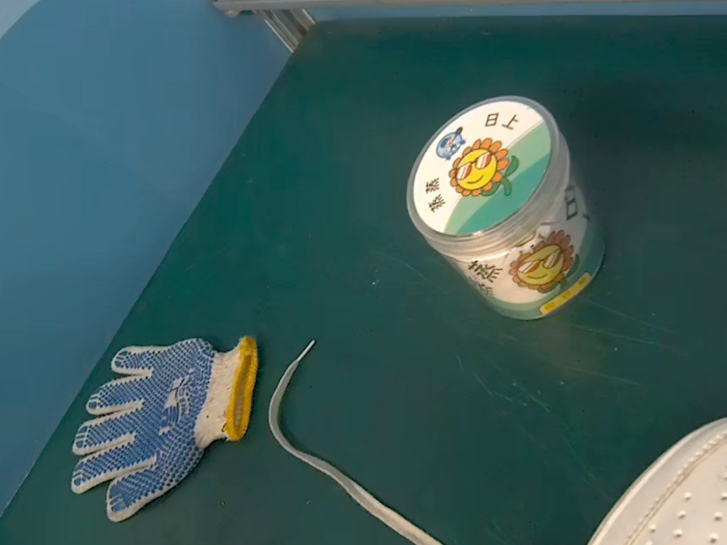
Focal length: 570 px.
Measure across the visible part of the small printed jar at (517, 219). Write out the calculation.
Real size: about 11.1 cm
Opposite edges: (449, 121), (571, 298)
Apparent size = sqrt((571 - 449)^2 + (298 - 121)^2) = 215 px
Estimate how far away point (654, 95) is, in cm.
34.8
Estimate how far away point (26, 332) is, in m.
0.57
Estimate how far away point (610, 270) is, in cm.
31.6
